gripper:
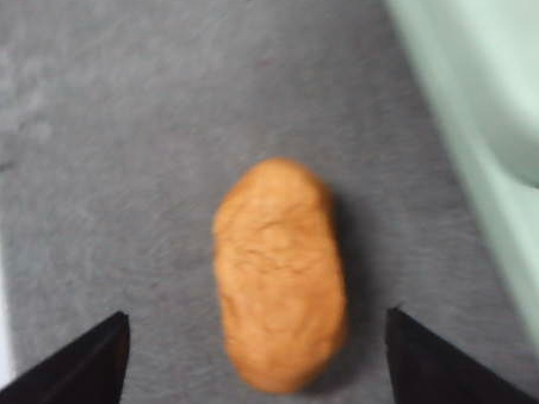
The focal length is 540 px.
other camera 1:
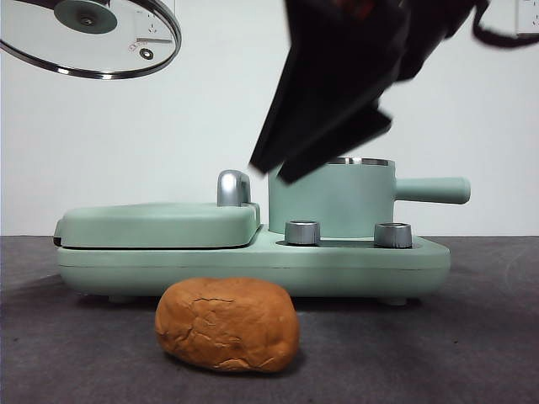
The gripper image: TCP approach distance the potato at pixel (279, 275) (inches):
3.0
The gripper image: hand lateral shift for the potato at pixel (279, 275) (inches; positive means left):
-0.3
